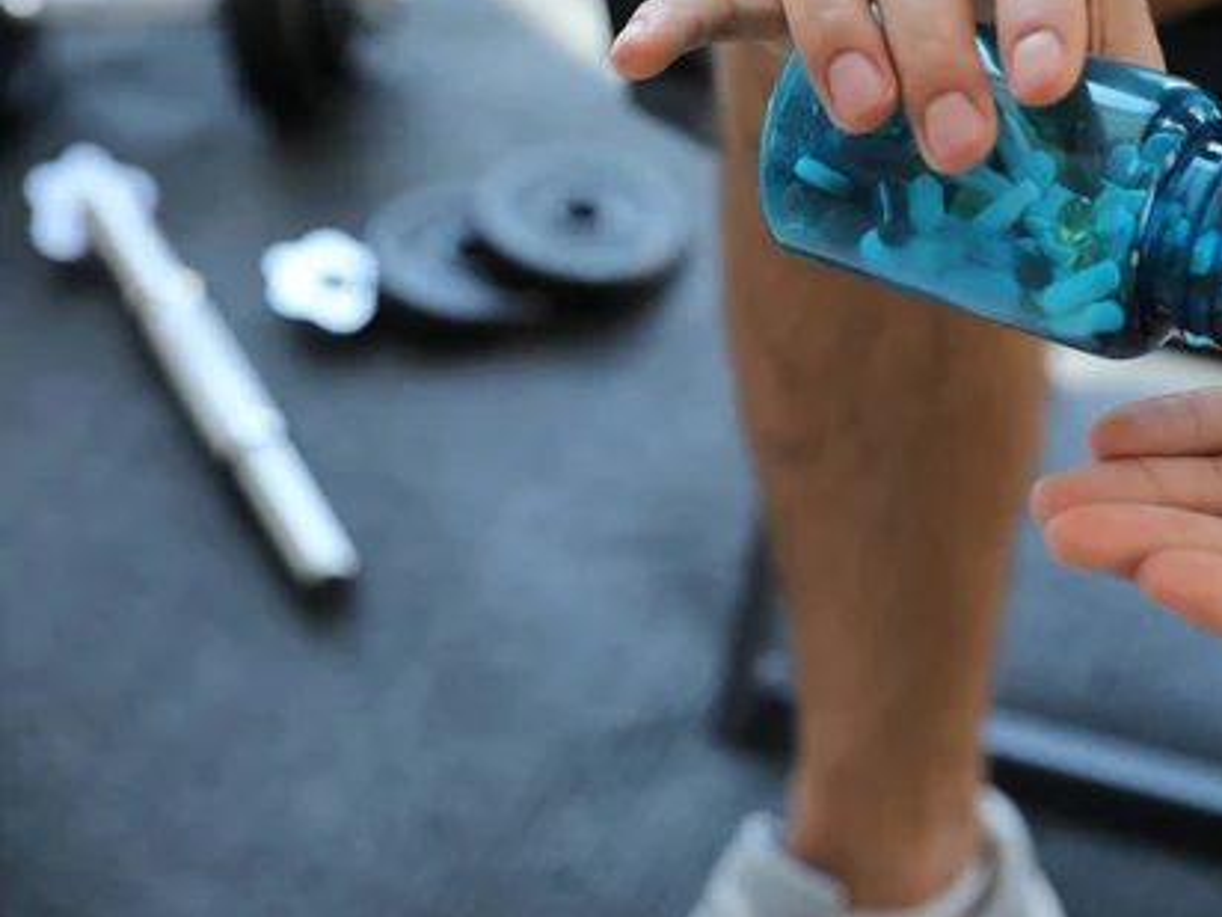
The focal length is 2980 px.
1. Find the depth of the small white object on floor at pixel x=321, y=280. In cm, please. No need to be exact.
Approx. 145 cm
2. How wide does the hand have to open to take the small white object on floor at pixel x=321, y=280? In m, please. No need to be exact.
Approx. 0.06 m
